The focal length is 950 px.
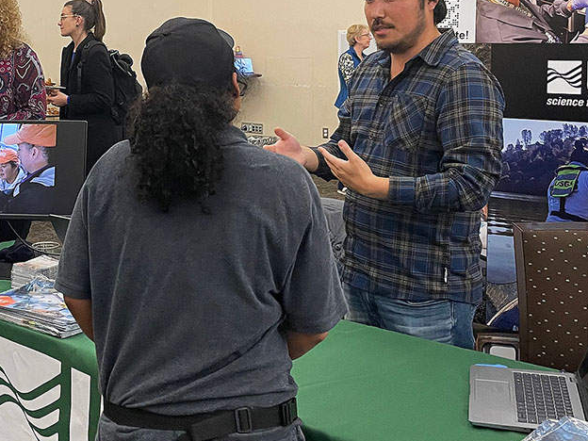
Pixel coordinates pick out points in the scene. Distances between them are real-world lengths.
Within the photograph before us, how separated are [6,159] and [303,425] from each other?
122cm

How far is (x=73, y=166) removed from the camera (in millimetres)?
2429

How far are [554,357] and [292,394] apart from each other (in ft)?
3.21

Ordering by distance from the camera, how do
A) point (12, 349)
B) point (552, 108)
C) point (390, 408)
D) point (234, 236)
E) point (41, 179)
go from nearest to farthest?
point (234, 236), point (390, 408), point (12, 349), point (41, 179), point (552, 108)

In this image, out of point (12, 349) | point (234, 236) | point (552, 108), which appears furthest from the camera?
point (552, 108)

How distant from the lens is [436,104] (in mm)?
2101

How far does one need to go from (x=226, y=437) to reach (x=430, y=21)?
3.90 feet

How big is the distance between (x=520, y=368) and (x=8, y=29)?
212 cm

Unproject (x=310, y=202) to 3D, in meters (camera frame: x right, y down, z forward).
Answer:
(0.02, -0.03, 1.31)

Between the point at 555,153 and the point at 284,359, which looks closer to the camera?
the point at 284,359

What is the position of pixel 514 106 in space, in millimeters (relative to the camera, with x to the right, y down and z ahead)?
(788, -415, 3518)

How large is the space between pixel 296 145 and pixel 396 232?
31 centimetres

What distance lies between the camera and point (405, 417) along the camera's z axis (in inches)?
64.4

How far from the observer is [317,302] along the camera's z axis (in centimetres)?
134

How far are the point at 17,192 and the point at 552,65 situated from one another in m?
1.97

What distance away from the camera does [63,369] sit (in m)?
1.94

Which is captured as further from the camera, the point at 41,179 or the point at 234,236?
the point at 41,179

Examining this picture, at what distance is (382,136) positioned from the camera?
2.20 metres

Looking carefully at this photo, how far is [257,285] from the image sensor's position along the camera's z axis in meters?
1.30

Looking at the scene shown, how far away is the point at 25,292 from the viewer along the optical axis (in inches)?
87.0

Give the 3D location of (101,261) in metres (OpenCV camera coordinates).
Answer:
(-0.27, 0.06, 1.32)

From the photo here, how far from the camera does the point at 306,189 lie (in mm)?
1315

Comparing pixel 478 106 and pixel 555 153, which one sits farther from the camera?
pixel 555 153
